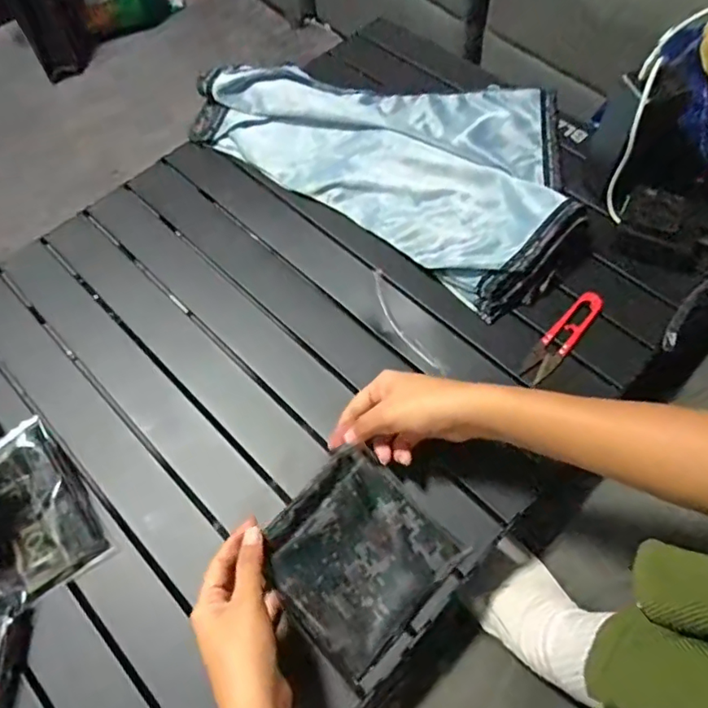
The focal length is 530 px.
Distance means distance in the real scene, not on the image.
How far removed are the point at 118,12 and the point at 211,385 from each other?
141.9 cm

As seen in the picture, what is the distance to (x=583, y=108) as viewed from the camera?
101.3cm

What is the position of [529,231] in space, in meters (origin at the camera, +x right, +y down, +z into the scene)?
(0.178, -0.124, 0.542)

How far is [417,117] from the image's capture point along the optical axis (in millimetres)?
691

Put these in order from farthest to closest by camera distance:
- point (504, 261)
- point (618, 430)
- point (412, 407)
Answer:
point (504, 261), point (412, 407), point (618, 430)

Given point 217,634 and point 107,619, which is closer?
point 217,634

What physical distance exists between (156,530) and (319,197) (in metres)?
0.40

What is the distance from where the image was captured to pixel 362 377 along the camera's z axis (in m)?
0.53

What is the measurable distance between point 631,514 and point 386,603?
234 mm

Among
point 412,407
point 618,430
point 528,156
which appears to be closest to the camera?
point 618,430

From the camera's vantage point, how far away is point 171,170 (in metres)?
0.67

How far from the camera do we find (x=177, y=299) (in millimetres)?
586

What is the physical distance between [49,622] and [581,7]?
1.18m

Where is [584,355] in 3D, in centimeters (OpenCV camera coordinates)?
(22.9, 0.1, 53.1)

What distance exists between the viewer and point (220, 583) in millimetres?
391

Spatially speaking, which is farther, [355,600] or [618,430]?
[355,600]

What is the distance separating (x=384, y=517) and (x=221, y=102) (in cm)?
54.1

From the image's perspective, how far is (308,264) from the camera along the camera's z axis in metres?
0.60

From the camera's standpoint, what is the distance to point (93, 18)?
4.648 ft

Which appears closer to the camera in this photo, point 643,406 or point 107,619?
point 643,406

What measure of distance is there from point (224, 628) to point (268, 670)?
0.137 ft

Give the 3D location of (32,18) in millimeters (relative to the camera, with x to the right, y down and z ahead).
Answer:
(-810, -844, 1346)

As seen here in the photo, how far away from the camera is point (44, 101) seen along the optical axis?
1424mm
